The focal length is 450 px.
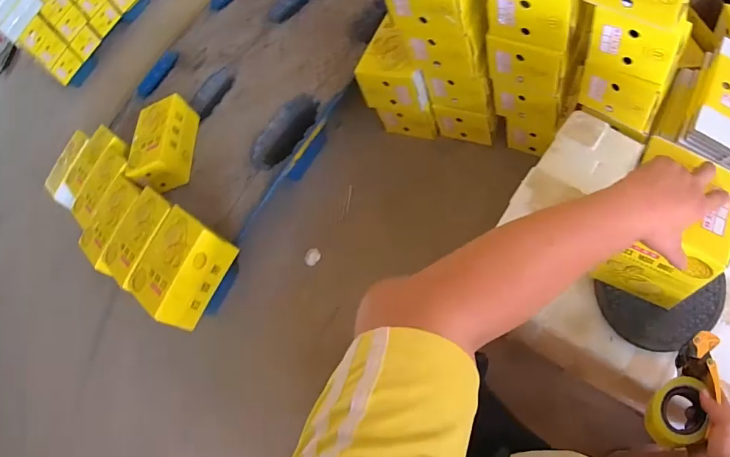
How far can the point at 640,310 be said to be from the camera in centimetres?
62.0

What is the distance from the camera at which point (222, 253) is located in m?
1.030

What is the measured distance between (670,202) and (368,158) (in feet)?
3.011

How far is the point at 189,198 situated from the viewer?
1.234 m

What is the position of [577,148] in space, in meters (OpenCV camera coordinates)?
(0.395, -0.159, 0.777)

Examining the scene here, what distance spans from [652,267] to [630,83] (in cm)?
36.3

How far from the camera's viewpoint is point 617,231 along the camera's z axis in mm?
371

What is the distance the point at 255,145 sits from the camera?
1206 millimetres

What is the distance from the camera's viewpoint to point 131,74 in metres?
1.580

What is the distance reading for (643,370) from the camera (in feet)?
1.948

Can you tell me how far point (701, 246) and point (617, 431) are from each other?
1.738 ft

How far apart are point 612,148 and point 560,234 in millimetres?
537

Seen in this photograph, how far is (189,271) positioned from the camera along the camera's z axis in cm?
96.6

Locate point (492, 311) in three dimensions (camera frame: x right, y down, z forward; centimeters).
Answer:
(9.6, 6.4, 33.2)

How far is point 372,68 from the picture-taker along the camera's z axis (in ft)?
3.356

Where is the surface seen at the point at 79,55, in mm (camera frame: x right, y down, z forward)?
(-1427, -823, 1741)
